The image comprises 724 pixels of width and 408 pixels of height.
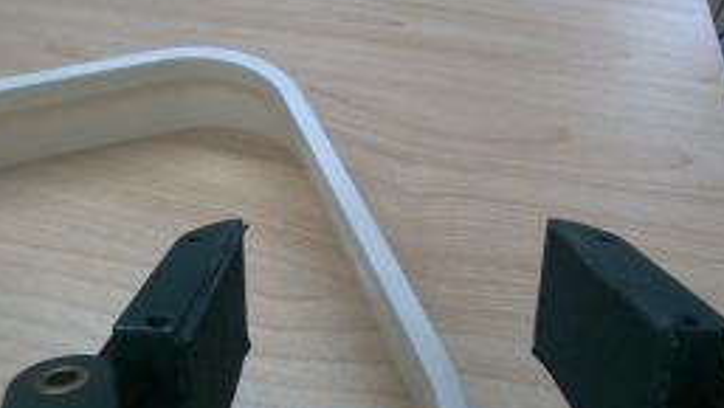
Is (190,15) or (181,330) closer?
(181,330)

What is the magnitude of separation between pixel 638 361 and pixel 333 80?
19.0cm

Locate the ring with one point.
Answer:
[311, 153]

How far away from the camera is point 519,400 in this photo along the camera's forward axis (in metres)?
0.154

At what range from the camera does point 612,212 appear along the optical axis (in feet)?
0.658

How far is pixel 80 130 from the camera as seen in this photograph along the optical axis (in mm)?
207

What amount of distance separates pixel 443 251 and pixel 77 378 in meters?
0.136

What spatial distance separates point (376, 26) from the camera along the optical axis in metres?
0.274

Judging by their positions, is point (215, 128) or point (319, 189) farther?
point (215, 128)

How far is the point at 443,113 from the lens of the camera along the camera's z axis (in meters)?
0.233

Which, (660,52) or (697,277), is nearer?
(697,277)

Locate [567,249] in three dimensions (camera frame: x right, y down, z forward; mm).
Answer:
(31, 7, 93)

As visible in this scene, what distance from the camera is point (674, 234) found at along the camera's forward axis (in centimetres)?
19.5

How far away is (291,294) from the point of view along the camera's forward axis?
0.174m

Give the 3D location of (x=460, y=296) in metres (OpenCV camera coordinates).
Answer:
(0.028, 0.027, 0.176)

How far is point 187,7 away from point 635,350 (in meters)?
0.261

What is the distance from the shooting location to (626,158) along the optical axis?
0.716 ft

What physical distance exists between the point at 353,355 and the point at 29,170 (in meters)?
0.131
